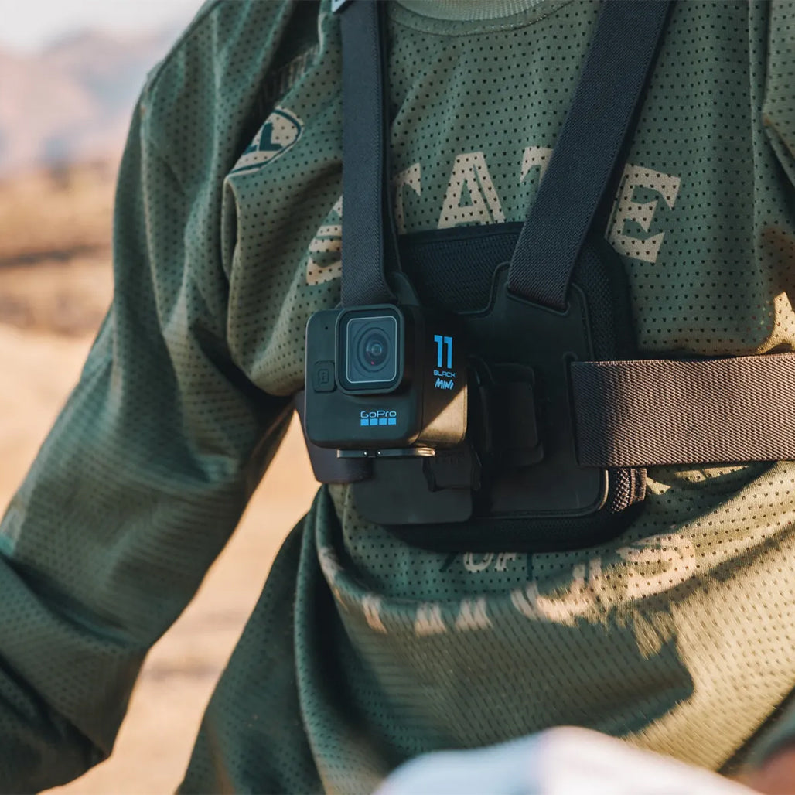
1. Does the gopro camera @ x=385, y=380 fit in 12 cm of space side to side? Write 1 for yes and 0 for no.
1
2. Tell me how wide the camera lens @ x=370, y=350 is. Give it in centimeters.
2.9
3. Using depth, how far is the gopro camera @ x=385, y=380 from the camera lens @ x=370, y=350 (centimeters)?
1.3
